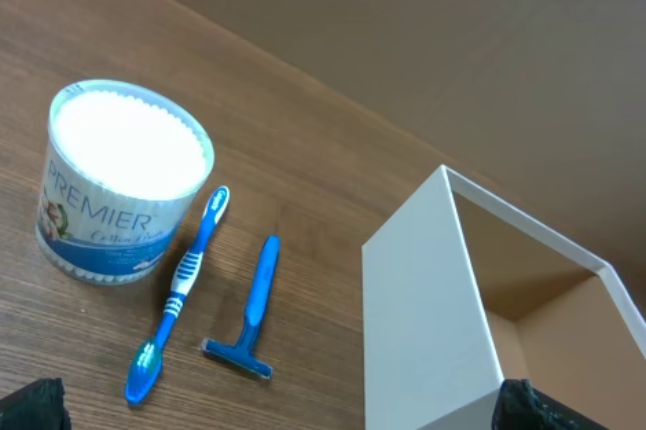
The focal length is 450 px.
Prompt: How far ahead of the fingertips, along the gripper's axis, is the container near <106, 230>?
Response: About 127 millimeters.

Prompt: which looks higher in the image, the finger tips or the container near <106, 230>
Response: The container near <106, 230> is higher in the image.

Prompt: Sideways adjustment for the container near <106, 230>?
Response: For the container near <106, 230>: 86 millimeters to the left.

